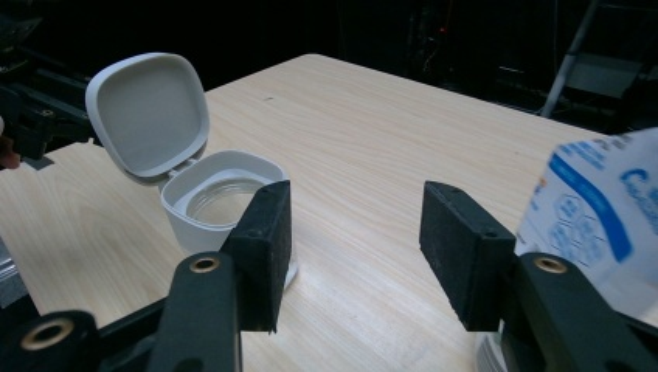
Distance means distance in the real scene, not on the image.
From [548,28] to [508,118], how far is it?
5.005ft

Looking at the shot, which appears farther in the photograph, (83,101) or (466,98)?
(466,98)

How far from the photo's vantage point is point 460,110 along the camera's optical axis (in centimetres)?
52.2

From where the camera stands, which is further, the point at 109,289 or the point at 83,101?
the point at 109,289

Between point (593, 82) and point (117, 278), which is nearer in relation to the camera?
point (117, 278)

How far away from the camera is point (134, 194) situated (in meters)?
0.38

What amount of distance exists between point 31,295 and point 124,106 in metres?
0.20

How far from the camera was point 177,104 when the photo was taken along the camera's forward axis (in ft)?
0.77

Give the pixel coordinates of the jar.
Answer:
(221, 203)

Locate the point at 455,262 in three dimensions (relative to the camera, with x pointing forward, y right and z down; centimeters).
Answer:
(7.9, 3.0, 1.8)

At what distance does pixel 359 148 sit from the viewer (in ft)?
1.46

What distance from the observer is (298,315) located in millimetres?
263

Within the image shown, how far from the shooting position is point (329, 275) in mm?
293

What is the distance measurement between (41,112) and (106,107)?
52 mm

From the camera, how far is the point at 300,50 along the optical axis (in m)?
1.55

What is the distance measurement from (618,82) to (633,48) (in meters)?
0.18

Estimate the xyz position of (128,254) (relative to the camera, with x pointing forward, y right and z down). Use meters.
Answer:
(0.312, -0.187, 0.065)

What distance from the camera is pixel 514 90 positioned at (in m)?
1.92
